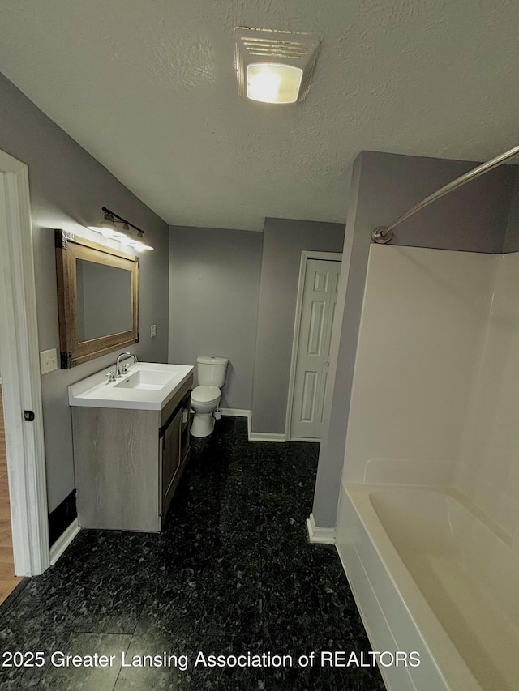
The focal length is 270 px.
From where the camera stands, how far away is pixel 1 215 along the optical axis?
3.69 ft

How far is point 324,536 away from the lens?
1761 millimetres

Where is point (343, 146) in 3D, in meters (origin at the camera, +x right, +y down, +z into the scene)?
(0.43, -1.01, 1.35)

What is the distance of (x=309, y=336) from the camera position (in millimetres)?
2883

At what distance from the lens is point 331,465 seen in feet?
5.51

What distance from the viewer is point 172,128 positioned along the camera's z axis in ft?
4.19

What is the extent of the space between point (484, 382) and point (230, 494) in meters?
1.89

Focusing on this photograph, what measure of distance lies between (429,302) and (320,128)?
106 cm

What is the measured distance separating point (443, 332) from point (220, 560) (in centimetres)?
187

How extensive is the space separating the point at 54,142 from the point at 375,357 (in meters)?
2.02

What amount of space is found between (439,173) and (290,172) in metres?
0.82

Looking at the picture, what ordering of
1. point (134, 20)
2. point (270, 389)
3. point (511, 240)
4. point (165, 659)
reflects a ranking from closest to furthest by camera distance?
point (134, 20) < point (165, 659) < point (511, 240) < point (270, 389)

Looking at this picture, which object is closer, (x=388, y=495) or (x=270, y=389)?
(x=388, y=495)

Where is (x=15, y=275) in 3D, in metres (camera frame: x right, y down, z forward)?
(-1.08, -0.31, 1.18)

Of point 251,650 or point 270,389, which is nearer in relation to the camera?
point 251,650

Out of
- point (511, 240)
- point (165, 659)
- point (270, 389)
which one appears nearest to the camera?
point (165, 659)

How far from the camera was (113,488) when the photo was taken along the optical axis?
1677 millimetres

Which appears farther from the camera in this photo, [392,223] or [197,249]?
[197,249]

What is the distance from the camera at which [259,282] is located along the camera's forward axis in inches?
131

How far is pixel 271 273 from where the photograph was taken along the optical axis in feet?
8.96

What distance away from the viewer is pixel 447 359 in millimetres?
1584

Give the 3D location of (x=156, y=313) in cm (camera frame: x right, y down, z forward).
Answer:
(-113, -35, 292)

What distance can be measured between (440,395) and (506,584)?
91 centimetres
